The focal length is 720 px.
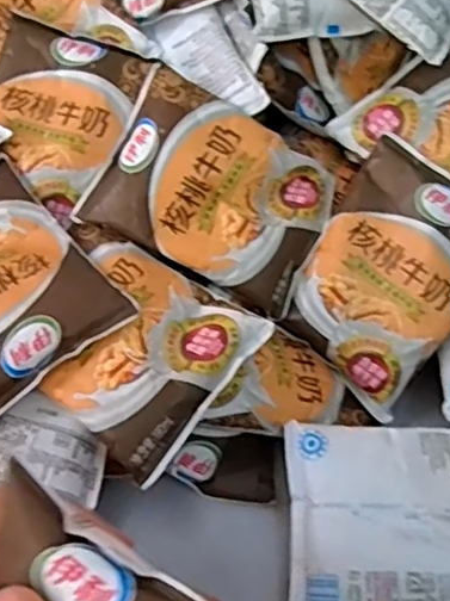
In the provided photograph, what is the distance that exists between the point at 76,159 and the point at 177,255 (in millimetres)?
80

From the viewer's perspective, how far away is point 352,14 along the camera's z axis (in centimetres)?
39.2

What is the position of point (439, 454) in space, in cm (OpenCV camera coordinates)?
(10.6, 7.6, 36.4)

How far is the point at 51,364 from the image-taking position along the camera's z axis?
0.33m

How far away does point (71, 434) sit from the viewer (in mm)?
341

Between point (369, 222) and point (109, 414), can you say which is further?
point (369, 222)

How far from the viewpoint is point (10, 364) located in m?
0.33

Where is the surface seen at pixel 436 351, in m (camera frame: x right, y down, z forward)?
(0.113, 0.027, 0.390)

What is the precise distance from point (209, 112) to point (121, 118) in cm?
5.1

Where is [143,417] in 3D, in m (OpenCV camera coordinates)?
(-0.037, 0.053, 0.329)

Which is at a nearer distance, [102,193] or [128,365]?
[128,365]

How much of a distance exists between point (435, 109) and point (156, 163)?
0.521ft

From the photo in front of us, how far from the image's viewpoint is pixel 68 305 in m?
0.34

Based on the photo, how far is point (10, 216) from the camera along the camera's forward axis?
1.233 feet

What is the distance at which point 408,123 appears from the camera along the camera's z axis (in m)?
0.40

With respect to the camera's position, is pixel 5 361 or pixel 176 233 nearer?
pixel 5 361

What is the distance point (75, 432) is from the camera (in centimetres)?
34.2

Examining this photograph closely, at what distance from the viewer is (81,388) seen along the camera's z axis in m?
0.34

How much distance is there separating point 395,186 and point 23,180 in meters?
0.20

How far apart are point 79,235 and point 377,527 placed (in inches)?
8.21
